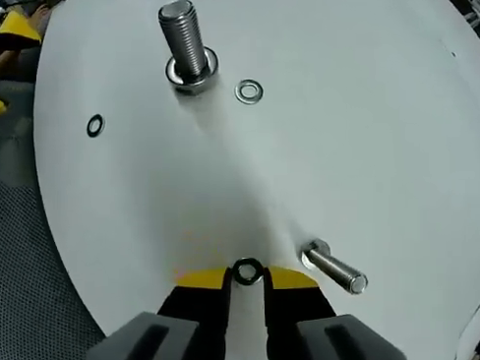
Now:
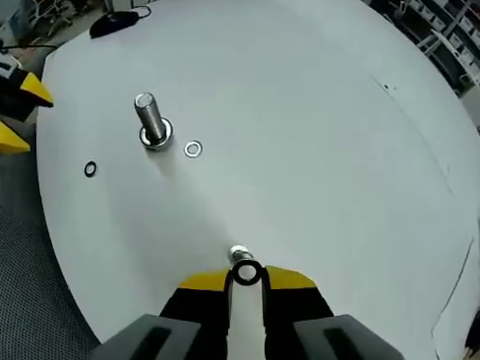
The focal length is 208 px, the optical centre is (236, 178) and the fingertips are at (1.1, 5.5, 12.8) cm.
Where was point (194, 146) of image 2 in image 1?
[250, 88]
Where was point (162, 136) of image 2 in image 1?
[202, 70]
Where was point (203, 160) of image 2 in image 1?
[263, 108]
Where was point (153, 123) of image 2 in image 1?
[189, 48]
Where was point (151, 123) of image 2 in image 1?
[186, 48]
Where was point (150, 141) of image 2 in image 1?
[183, 78]
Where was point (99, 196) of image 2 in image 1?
[104, 159]
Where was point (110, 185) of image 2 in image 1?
[121, 144]
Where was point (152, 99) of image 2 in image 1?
[191, 8]
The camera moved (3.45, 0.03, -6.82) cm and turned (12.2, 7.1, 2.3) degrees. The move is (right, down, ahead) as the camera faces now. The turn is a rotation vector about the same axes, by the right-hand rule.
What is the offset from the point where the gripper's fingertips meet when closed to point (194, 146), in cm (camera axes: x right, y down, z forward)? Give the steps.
In image 1: (250, 88)
Lens distortion: small
Without the rotation = (250, 88) rotated by (-12.2, -7.1, -2.3) degrees = (221, 137)
Shift in x = 221 - 194 = 27 px
Pixels from centre = 221 - 236 = -15 px
Depth = (focal length · move right - pixels from centre · move ahead) / shift = (208 · 3.45 - (-15) · (-6.82)) / 27 = (717.6 - 102.3) / 27 = 615.3 / 27 = 22.8 cm
Right of the camera = (x - centre x) · depth / focal length = (194 - 236) · 22.8 / 208 = -4.6 cm
Down from the camera = (y - centre y) · depth / focal length = (146 - 178) · 22.8 / 208 = -3.5 cm
Offset = (right, down, depth) - fingertips = (-4.6, -3.5, 22.8) - (1.1, 5.5, 12.8) = (-5.7, -9.0, 10.0) cm
Is that point where the fingertips would close? no
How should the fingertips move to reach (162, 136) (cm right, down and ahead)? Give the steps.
In image 1: (202, 70)
Lens distortion: too large to triangulate
Depth by eye ≈ 19.9 cm
Right of the camera ≈ -7.5 cm
Down from the camera ≈ -4.3 cm
Offset = (right, down, depth) - fingertips = (-7.5, -4.3, 19.9) - (1.1, 5.5, 12.8) = (-8.6, -9.8, 7.1) cm
Is that point where the fingertips would close? no
